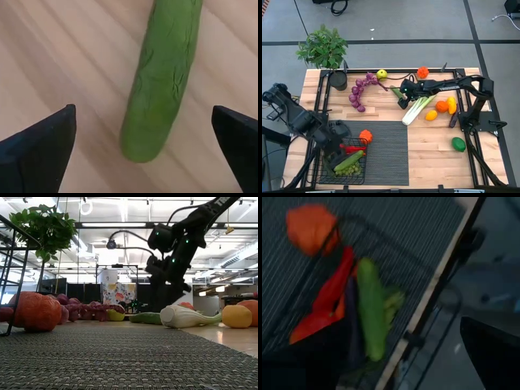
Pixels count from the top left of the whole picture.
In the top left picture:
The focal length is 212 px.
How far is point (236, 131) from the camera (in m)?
0.086
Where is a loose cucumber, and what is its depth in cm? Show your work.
Location: (165, 62)
Endpoints: (140, 53), (190, 65)
Span in pixels = √((190 - 140)² + (65 - 53)²) = 51 px
Physical span ≈ 3.4 cm
Depth = focal length · physical span / span in pixels = 212 · 3.4 / 51 = 14.1 cm
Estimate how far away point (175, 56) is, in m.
0.135
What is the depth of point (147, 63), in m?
0.138
